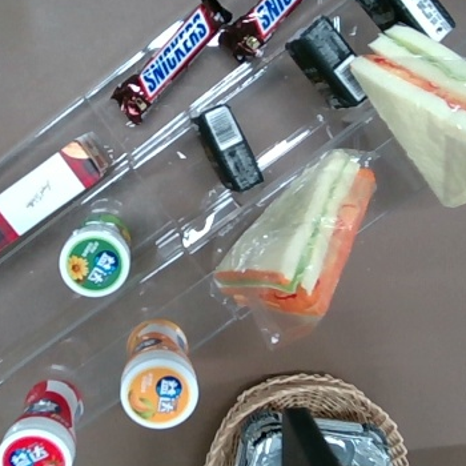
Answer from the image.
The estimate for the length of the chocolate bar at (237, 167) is 3 inches.
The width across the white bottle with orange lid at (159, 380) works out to 2 inches.
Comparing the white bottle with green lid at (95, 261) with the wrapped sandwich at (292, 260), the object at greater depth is the white bottle with green lid.
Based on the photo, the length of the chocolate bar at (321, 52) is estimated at 3 inches.
